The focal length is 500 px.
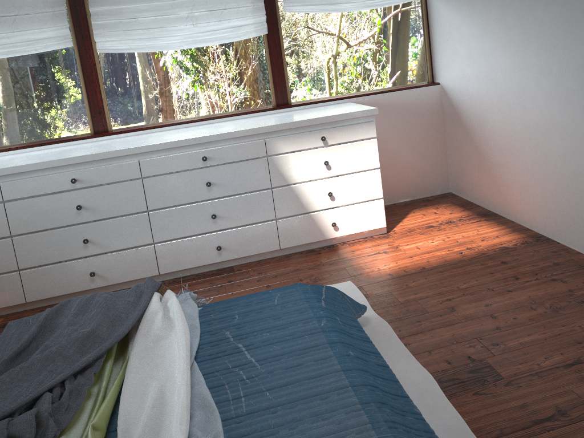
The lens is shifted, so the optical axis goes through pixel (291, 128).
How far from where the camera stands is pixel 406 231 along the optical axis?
3.44 meters

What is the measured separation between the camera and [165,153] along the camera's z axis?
10.0 ft

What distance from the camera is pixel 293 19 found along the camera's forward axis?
3828 millimetres

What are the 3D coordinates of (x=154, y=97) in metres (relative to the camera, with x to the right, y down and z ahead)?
(-1.01, -0.23, 3.68)

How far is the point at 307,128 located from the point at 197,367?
1.80m

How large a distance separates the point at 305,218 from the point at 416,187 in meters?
1.23

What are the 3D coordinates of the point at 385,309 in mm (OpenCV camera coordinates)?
(463, 901, 2473)

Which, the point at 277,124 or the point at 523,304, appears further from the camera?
the point at 277,124

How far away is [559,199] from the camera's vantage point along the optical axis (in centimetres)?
290

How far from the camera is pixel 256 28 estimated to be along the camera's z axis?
368 centimetres

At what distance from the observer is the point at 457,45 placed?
3.69 m

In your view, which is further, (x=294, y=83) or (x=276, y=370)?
(x=294, y=83)

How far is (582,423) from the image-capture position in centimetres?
163

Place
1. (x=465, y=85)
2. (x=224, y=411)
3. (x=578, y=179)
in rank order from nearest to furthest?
(x=224, y=411) → (x=578, y=179) → (x=465, y=85)

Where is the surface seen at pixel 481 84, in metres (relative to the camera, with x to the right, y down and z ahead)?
(1.33, -0.31, 3.48)

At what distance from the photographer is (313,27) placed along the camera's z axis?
387 centimetres

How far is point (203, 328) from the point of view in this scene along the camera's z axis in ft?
6.38

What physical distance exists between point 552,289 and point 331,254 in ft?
4.21

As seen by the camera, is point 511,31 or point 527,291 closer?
point 527,291

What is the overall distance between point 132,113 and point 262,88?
3.24 ft

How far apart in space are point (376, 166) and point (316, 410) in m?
2.06

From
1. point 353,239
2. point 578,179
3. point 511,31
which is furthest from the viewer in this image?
point 353,239

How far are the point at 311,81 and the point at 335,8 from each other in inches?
22.9
